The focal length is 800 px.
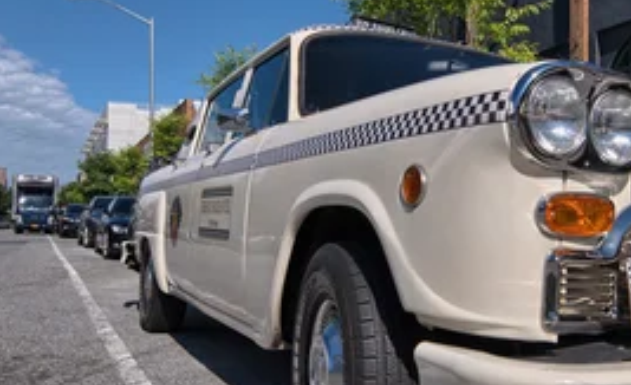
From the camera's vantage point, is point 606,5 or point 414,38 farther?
point 606,5

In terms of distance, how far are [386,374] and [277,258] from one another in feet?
2.98

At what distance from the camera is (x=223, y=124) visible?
4.11 meters

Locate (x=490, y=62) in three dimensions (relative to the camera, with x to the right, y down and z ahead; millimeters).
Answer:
(958, -710, 4281)

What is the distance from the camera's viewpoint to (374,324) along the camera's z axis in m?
2.44

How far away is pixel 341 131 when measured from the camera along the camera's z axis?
2870 millimetres

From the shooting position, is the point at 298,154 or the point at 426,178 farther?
the point at 298,154

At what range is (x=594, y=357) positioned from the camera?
1.91 meters

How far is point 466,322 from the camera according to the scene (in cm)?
204

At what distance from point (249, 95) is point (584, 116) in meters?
2.77

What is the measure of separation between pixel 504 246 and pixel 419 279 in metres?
0.31

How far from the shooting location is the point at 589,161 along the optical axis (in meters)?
2.00

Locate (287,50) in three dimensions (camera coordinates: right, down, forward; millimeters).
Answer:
(-129, -694, 3948)

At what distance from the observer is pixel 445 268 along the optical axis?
2115 mm

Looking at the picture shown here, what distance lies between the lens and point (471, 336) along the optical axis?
85.3 inches

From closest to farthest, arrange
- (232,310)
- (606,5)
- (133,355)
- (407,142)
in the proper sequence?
(407,142)
(232,310)
(133,355)
(606,5)

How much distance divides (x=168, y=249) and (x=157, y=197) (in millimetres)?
604

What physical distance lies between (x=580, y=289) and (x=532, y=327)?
160 mm

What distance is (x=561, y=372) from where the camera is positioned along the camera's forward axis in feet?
5.89

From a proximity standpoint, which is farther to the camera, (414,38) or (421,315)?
(414,38)

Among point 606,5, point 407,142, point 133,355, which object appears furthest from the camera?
point 606,5

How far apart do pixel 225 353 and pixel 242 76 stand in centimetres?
200

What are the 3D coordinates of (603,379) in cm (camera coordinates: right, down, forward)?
(66, 43, 177)
